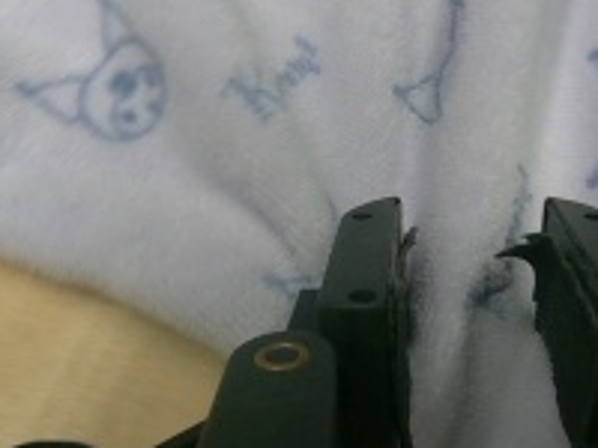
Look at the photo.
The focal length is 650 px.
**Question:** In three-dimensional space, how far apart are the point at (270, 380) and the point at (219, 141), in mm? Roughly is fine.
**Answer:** 56

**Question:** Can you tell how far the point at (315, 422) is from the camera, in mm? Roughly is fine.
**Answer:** 64

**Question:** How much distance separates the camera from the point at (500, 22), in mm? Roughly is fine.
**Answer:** 118

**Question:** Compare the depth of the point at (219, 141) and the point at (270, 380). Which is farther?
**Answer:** point at (219, 141)

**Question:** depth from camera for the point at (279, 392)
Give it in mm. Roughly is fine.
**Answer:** 69

